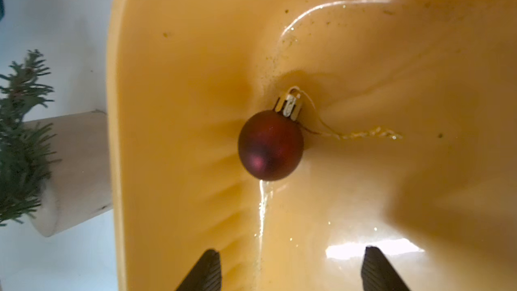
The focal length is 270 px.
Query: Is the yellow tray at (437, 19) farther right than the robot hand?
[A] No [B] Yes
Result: [B]
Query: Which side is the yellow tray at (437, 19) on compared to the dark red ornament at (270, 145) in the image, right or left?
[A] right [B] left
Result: [A]
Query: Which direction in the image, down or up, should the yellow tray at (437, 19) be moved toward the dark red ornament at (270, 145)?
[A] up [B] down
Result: [B]
